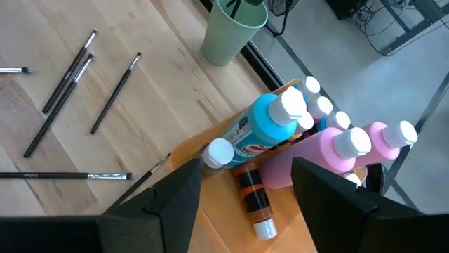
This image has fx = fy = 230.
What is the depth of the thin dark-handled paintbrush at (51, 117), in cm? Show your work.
Actual span ≈ 15.4 cm
Endpoints: (26, 157), (93, 53)
Span in the image = √((93 - 26)² + (157 - 53)²) = 124 px
Distance = focal length × actual span / span in the image = 230 × 15.4 / 124 = 28.6 cm
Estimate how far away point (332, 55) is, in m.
2.073
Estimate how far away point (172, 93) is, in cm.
34.1
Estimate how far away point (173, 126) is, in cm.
32.2
